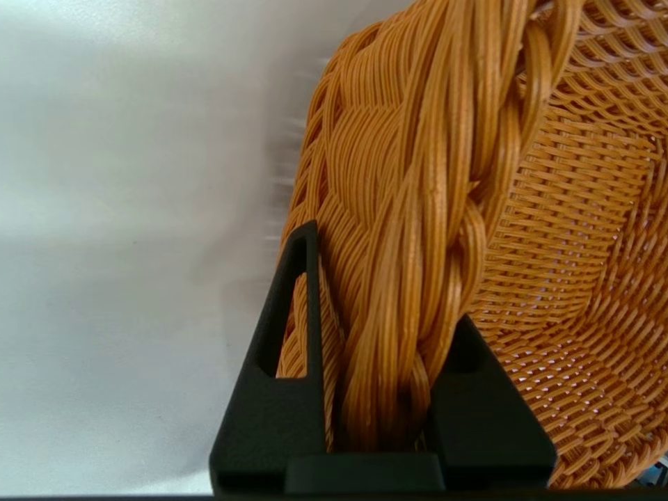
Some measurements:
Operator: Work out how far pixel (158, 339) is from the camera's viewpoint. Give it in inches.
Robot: 6.2 inches from the camera.
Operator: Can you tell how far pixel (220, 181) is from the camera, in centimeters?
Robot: Pixel (220, 181) sits about 14.8 centimeters away.
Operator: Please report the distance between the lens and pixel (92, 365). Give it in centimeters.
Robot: I'd say 14.7 centimeters.
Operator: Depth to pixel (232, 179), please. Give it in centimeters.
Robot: I'd estimate 15.0 centimeters.
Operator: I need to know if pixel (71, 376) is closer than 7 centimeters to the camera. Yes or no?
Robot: No.
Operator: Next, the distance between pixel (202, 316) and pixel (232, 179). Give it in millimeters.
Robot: I'd say 52 millimeters.
